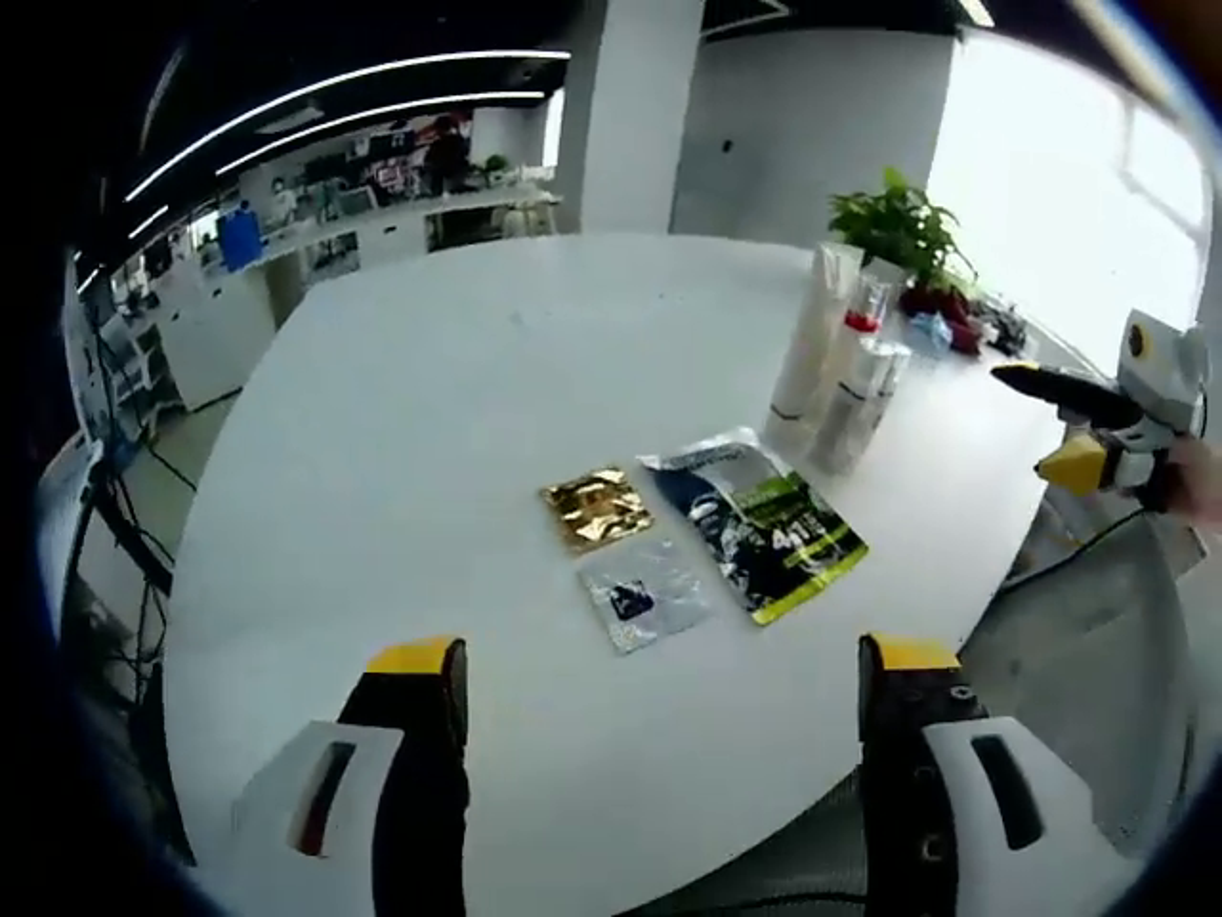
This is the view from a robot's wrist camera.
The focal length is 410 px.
[request] Let's figure out how wide the gold foil packet is. Answer in cm. Roughly is fine. Say it as you would aloud.
[reply] Six centimetres
